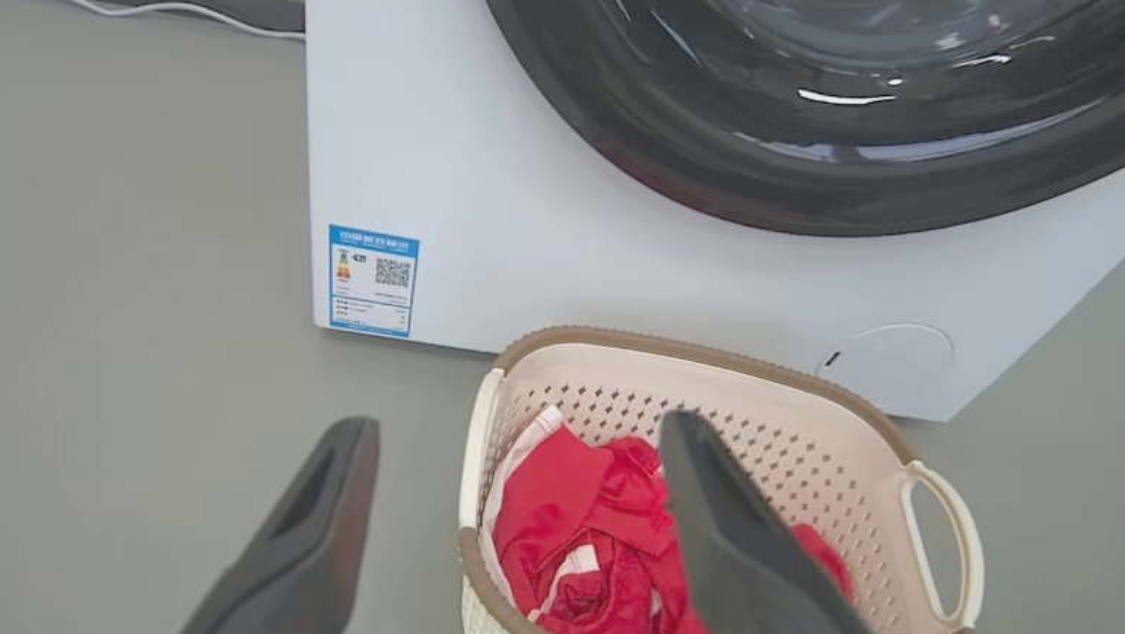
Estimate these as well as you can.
### Is the blue-edged label too wide to fit in the gripper, which opens to 0.1 m? (yes/no)
no

### To be placed on the white washing machine @ (775, 89), does the blue-edged label have to go down or up in the frame?
up

### which direction does the white washing machine @ (775, 89) need to be dragged to reach the blue-edged label, right or left?
left

### Seen in the photo, is the blue-edged label positioned left or right of the basket @ (828, 457)?
left

